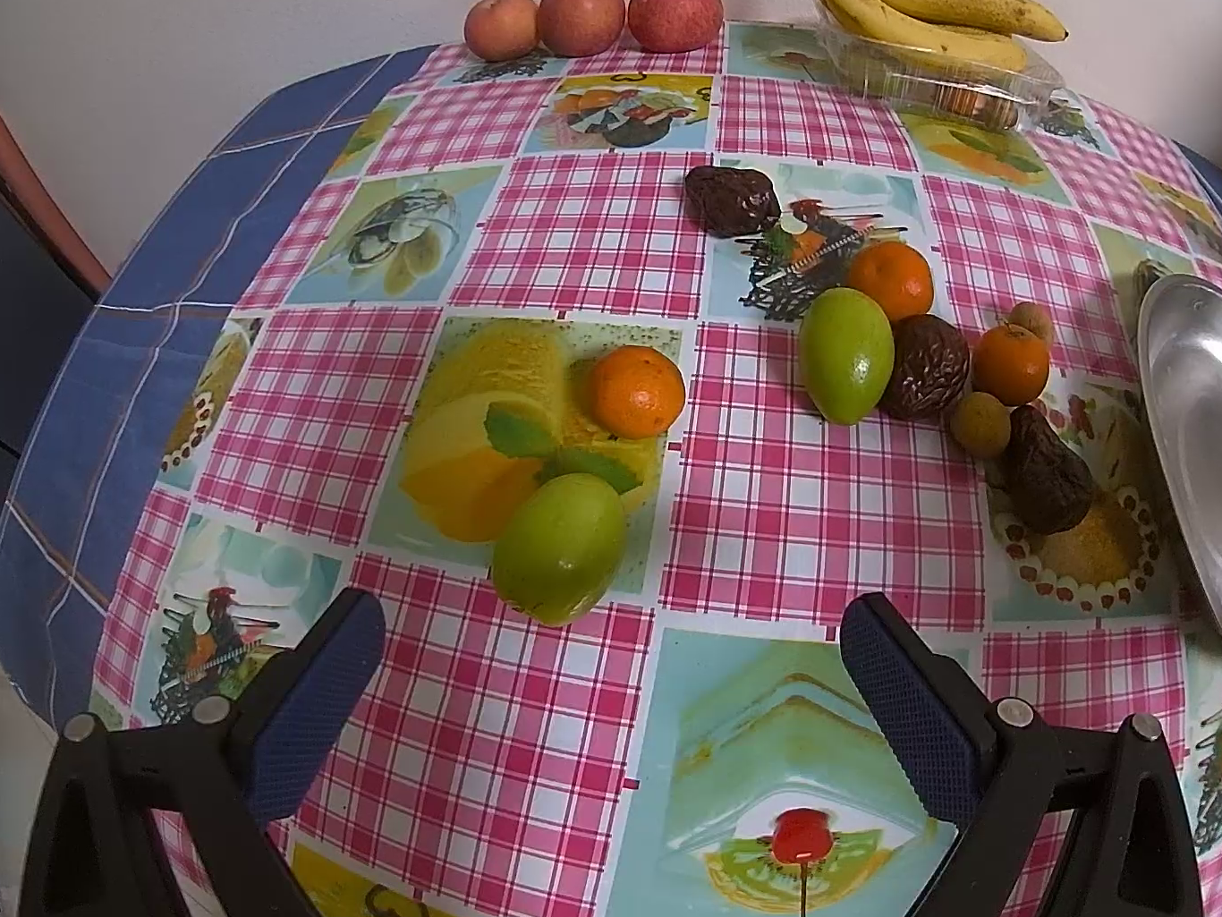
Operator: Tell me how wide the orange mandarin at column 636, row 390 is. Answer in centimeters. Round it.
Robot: About 4 cm
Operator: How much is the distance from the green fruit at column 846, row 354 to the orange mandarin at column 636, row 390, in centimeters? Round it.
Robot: About 8 cm
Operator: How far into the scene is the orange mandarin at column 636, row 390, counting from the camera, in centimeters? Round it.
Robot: About 19 cm
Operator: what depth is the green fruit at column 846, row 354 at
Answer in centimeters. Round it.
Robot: About 18 cm
